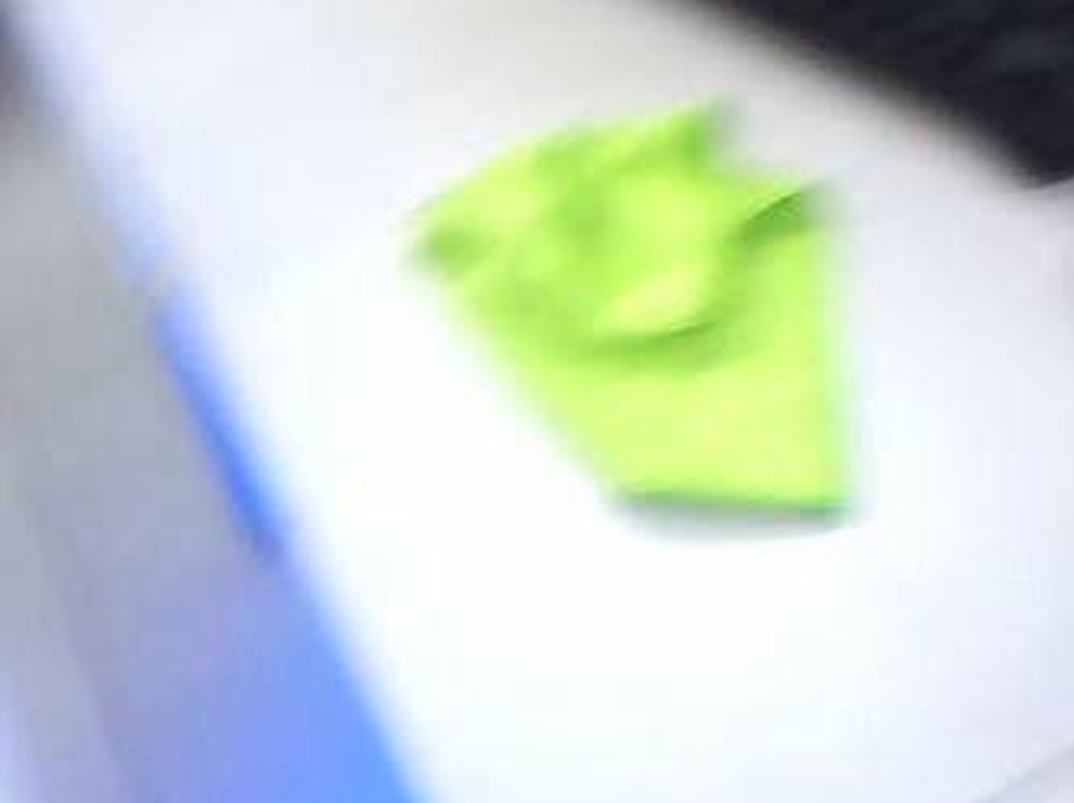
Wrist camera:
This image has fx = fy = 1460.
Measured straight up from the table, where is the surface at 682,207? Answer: roughly 2.8 cm
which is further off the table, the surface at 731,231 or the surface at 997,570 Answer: the surface at 731,231
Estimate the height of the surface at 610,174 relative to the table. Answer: roughly 2.3 cm
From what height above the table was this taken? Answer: roughly 46.1 cm
